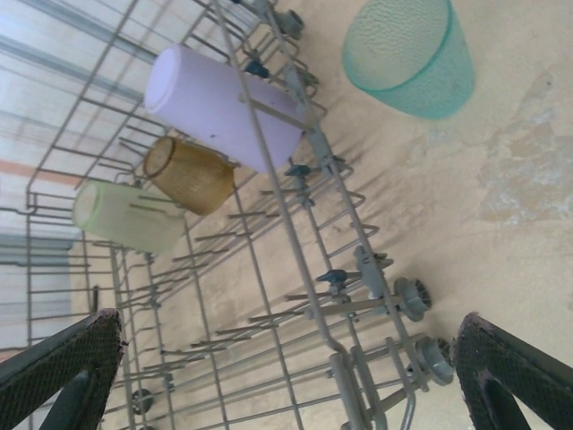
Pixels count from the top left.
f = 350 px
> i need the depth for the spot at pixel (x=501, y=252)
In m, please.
0.261 m
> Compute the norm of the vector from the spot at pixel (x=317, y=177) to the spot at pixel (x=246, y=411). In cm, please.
28.2 cm
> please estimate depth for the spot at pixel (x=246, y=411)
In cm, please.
40.8 cm
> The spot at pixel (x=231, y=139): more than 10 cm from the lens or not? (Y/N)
Y
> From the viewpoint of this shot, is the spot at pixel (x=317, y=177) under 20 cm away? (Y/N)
N
